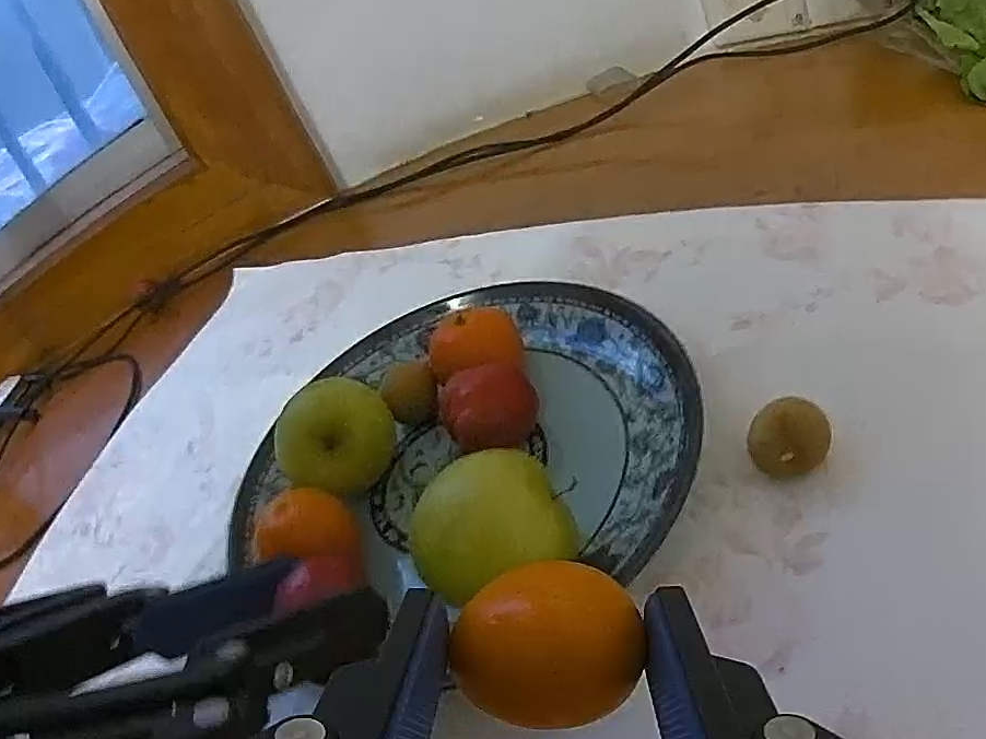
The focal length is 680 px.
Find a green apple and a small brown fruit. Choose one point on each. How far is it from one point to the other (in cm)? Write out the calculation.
Green apple: at (490, 516), depth ≈ 16.5 cm
Small brown fruit: at (787, 436), depth ≈ 18.4 cm
Gap across the image ≈ 8.4 cm
Depth gap = 18.4 - 16.5 = 1.9 cm
Distance = √(gap across the image² + depth gap²) = √(8.4² + 1.9²) = 8.6 cm
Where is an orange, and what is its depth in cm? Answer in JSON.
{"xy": [550, 644], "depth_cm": 10.7}
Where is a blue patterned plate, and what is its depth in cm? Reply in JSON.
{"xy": [623, 422], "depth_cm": 22.5}
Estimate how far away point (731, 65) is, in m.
0.45
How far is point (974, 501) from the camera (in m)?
0.17
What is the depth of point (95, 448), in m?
0.38
